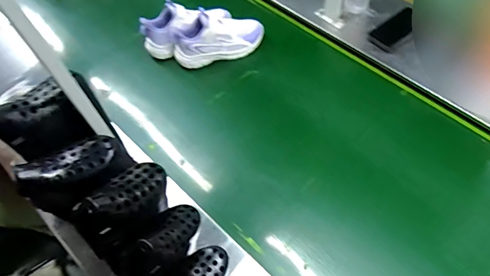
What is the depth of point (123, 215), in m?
0.500
